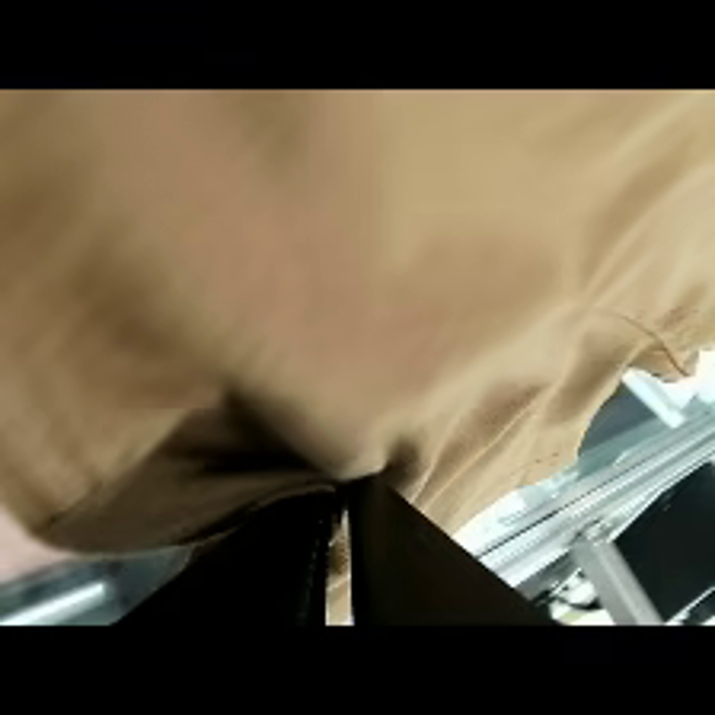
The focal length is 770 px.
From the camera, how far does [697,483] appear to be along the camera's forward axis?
0.58 metres

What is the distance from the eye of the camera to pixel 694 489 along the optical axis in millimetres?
582

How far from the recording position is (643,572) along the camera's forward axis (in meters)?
0.58
